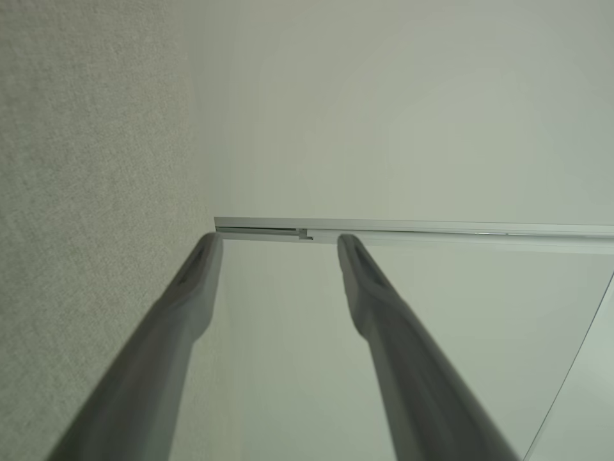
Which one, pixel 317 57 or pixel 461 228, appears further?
pixel 461 228

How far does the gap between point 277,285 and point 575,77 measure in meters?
0.797

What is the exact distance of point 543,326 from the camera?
0.846m

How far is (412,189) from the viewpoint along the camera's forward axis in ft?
2.363

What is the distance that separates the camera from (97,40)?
0.172m

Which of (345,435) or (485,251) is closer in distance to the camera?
(485,251)

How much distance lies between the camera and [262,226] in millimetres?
780

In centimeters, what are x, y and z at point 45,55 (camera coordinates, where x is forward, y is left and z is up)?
(13.6, 12.6, 8.4)

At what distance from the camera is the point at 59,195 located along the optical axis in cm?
14.9

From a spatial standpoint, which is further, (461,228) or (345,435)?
(345,435)

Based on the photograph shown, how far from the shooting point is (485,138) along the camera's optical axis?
662mm

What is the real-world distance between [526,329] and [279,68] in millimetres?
907

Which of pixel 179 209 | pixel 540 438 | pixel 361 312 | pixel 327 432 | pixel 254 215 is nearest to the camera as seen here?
pixel 361 312

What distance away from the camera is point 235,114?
0.649 m

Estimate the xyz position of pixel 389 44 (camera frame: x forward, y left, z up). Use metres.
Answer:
(0.584, -0.157, 0.353)

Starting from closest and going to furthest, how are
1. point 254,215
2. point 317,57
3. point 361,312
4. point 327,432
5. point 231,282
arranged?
point 361,312 → point 317,57 → point 254,215 → point 231,282 → point 327,432

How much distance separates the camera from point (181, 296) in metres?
0.078

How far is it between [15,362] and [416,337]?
169 millimetres

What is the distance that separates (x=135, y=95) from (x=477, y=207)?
73.9 cm

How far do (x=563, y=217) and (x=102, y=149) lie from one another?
3.009 ft

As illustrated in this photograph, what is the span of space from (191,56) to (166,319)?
26.37 inches

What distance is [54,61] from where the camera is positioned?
0.464ft

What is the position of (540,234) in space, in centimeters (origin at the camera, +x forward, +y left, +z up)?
(76.2, -55.9, -1.0)
